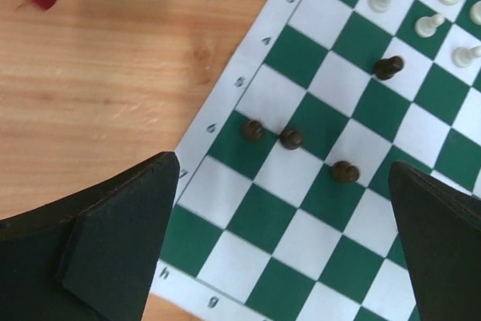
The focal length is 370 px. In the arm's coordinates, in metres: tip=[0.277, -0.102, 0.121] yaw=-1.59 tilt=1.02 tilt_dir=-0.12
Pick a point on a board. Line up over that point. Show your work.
Board: pixel (442, 93)
Going straight down, the gripper lands at: (257, 167)
Error right in the image ≈ 0.140 m
Error up in the image ≈ 0.060 m
Image right, in the arm's axes = (cos(yaw), sin(yaw)) = (cos(-1.59), sin(-1.59)) = (-0.019, -1.000)
Image up, in the arm's axes = (-sin(yaw), cos(yaw)) = (1.000, -0.019)
Move = error right * image right + error up * image up = 0.140 * (-0.019, -1.000) + 0.060 * (1.000, -0.019) = (0.057, -0.141) m
New position = tip + move = (0.277, -0.102) + (0.057, -0.141) = (0.334, -0.243) m
Length of the move = sqrt(0.057^2 + (-0.141)^2) = 0.152 m
Lined up before the move (within 0.02 m)? 0.152 >= 0.02, so no
